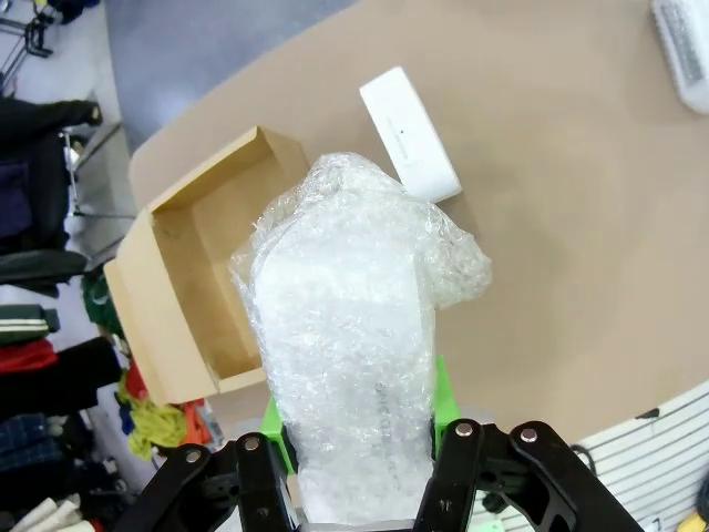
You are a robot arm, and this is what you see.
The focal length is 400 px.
1. Range to the box at pixel (189, 283)?
47.3 centimetres.
2. Range to the bare white clock at pixel (410, 133)?
35.8 centimetres.
3. Range to point (127, 37)?
167.2 centimetres.
4. Range to point (246, 75)?
48.0 centimetres.
